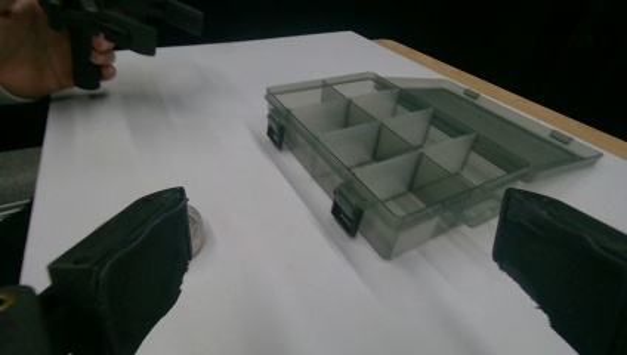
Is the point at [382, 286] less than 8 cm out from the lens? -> no
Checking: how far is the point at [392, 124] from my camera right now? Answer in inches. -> It's about 11.0 in away.
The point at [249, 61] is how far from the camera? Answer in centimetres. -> Depth: 47.7 cm.
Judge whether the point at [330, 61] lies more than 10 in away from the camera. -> yes
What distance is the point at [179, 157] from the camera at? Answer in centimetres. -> Looks like 28.4 cm.
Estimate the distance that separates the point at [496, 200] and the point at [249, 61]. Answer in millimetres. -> Straight line: 390 mm.
